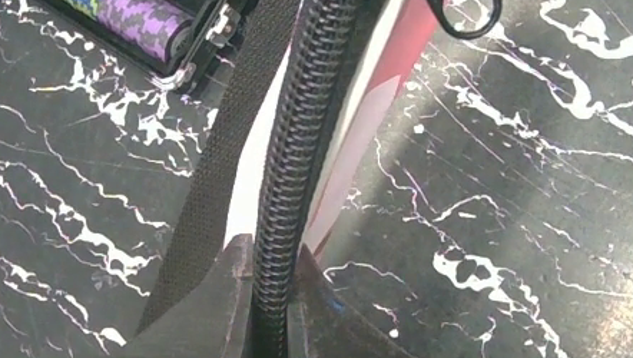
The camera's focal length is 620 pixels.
Q1. From the camera, how far is the spot at pixel (x=347, y=43)?
A) 3.7 inches B) 7.3 inches
A1. A

Q2. Please report the distance between the lens and the spot at pixel (x=473, y=136).
A) 16.2 inches B) 9.3 inches
A2. A

Q3. Could you work out the distance between the spot at pixel (x=539, y=45) and the spot at pixel (x=347, y=43)?
A) 31.3 inches B) 13.7 inches C) 20.7 inches D) 9.0 inches
A3. B

